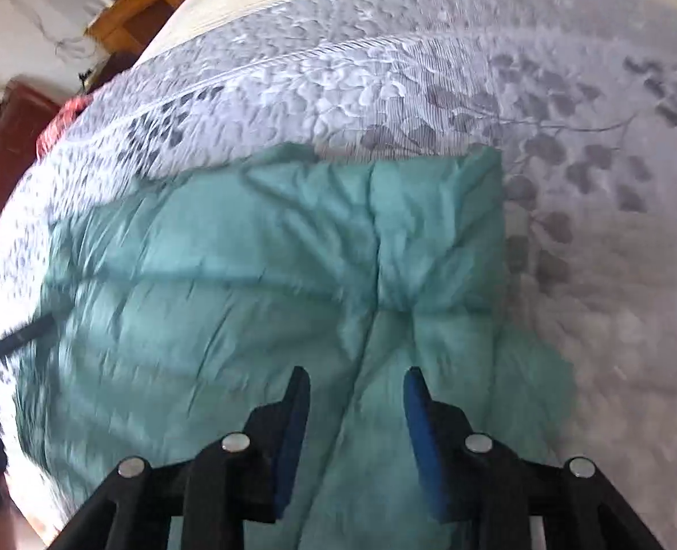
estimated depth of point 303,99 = 12.0 inches
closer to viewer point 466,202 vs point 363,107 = point 466,202
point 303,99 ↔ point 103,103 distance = 18.5 inches
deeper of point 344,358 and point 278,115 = point 278,115
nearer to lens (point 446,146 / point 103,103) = point 446,146
